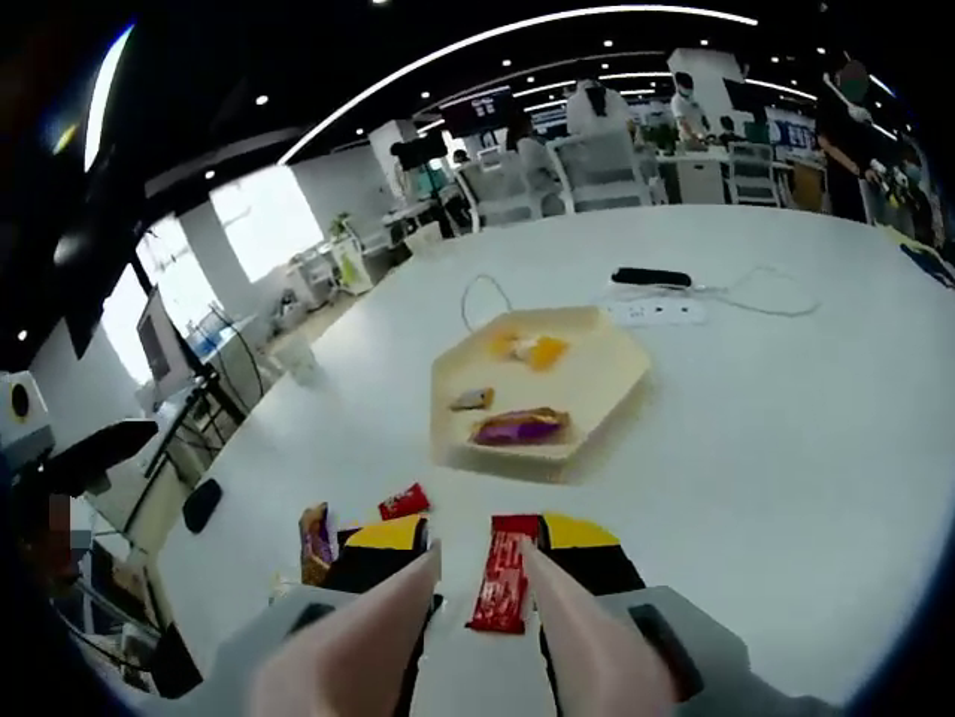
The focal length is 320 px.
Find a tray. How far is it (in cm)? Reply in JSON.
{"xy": [605, 365], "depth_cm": 28.3}
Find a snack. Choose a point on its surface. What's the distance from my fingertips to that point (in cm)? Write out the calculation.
Where the fingertips would meet: pixel (508, 499), depth ≈ 12.8 cm
Snack: pixel (539, 424), depth ≈ 23.7 cm
Ahead = object depth - fingertip depth = 23.7 - 12.8 = 10.9 cm
Right of the fingertips ≈ 3.2 cm
Down from the fingertips ≈ -1.4 cm
Straight-line distance = √(ahead² + right² + down²) = √(10.9² + 3.2² + (-1.4)²) = 11.4 cm
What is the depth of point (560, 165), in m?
1.36
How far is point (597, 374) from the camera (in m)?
0.28
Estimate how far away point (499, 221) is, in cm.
188.4
